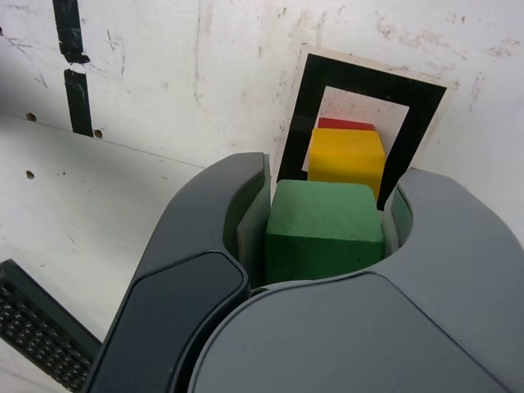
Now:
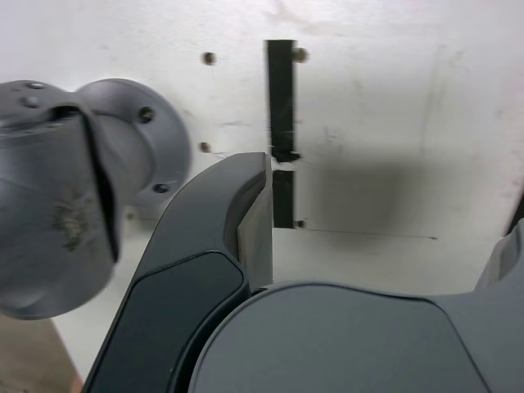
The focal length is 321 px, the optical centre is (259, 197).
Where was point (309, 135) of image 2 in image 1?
[94, 37]
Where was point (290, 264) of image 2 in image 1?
[94, 175]
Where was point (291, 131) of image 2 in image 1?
[78, 29]
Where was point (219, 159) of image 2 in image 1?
[13, 46]
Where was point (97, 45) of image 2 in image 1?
out of view
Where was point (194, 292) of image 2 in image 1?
on the gripper
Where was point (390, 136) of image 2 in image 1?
[167, 53]
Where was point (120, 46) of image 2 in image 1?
out of view
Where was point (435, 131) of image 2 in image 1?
[206, 56]
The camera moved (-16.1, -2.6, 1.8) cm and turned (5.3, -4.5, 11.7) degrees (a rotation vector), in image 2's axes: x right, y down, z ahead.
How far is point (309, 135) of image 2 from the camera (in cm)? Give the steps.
In image 1: (94, 37)
Lens distortion: small
With the camera's turn undone = (94, 37) rotated by (-5.3, 4.5, -11.7) degrees = (106, 109)
Disparity in x = 106 - 309 = -203 px
Pixels from centre = 106 - 259 = -153 px
Depth = (focal length × move right - pixels from centre × move ahead) / disparity = (321 × (-16.1) - (-153) × 1.8) / (-203) = (-5168.1 - (-275.4)) / (-203) = -4892.7 / (-203) = 24.1 cm
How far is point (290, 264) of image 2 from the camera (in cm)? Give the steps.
In image 1: (94, 175)
Lens distortion: small
With the camera's turn undone = (94, 175) rotated by (-5.3, 4.5, -11.7) degrees = (126, 235)
Disparity in x = 126 - 290 = -164 px
Pixels from centre = 126 - 259 = -133 px
Depth = (focal length × move right - pixels from centre × move ahead) / disparity = (321 × (-16.1) - (-133) × 1.8) / (-164) = (-5168.1 - (-239.4)) / (-164) = -4928.7 / (-164) = 30.1 cm
